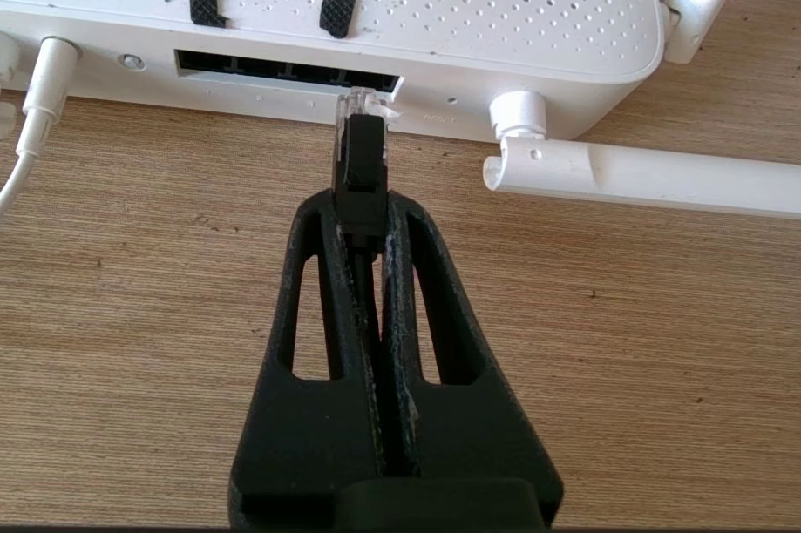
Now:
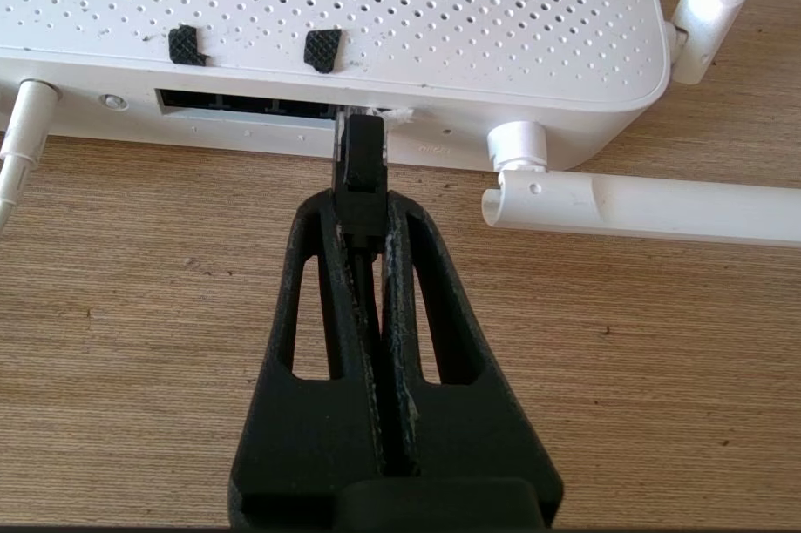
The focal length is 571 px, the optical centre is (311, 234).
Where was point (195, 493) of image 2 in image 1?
[201, 434]
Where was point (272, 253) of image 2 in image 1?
[276, 212]
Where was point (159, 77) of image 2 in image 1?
[179, 37]
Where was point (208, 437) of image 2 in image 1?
[214, 382]
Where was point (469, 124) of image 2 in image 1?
[473, 93]
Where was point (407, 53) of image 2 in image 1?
[415, 21]
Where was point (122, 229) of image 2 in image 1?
[133, 185]
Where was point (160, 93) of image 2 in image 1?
[178, 54]
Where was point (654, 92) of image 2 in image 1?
[648, 67]
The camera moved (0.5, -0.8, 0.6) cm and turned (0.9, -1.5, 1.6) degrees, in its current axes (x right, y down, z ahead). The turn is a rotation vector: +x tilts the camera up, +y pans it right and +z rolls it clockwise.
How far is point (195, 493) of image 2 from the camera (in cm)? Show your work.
Same point in image 1: (201, 434)
Lens distortion: small
With the camera's turn undone = (201, 434) rotated by (-0.9, 1.5, -1.6) degrees = (222, 446)
Parallax in y = 446 - 493 = -47 px
Pixels from centre = 446 - 234 = 212 px
Depth = (focal length × move down - pixels from centre × move ahead) / parallax = (571 × (-0.8) - 212 × 0.6) / (-47) = (-456.8 - 127.2) / (-47) = -584 / (-47) = 12.4 cm
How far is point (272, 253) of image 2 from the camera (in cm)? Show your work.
Same point in image 1: (276, 212)
Lens distortion: small
With the camera's turn undone = (276, 212) rotated by (-0.9, 1.5, -1.6) degrees = (291, 222)
Parallax in y = 222 - 253 = -31 px
Pixels from centre = 222 - 234 = -12 px
Depth = (focal length × move down - pixels from centre × move ahead) / parallax = (571 × (-0.8) - (-12) × 0.6) / (-31) = (-456.8 - (-7.2)) / (-31) = -449.6 / (-31) = 14.5 cm
